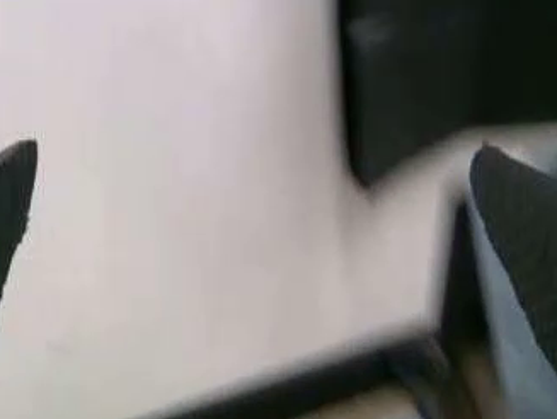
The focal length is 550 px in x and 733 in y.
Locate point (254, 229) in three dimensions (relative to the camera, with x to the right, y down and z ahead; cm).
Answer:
(-2.2, 1.3, 50.1)

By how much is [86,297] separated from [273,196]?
0.18 meters

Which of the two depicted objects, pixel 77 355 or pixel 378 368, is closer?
pixel 77 355

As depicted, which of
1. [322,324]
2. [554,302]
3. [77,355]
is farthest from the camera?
[322,324]

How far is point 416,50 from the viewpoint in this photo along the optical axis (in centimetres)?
47.6

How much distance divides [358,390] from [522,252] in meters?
0.49

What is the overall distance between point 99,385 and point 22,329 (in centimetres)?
8.0

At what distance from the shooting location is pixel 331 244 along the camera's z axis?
0.54m

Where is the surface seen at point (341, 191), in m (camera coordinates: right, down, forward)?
(0.057, -0.013, 0.528)

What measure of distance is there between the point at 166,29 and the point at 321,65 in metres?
0.14

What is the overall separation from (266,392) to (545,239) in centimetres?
47.0

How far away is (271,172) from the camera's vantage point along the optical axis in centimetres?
49.2

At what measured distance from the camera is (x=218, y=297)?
505 millimetres

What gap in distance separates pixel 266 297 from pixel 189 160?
0.13 meters

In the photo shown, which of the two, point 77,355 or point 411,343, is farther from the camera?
point 411,343

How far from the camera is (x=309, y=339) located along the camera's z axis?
562mm

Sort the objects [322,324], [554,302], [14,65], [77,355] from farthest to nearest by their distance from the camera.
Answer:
[322,324] → [77,355] → [14,65] → [554,302]

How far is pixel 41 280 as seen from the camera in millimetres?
431

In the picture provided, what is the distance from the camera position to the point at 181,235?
1.550 ft

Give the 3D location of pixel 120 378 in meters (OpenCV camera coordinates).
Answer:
(-0.142, 0.114, 0.486)

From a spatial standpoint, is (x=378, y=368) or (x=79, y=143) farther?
(x=378, y=368)

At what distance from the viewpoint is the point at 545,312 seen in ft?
0.34

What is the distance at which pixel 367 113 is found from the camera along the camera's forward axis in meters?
0.47
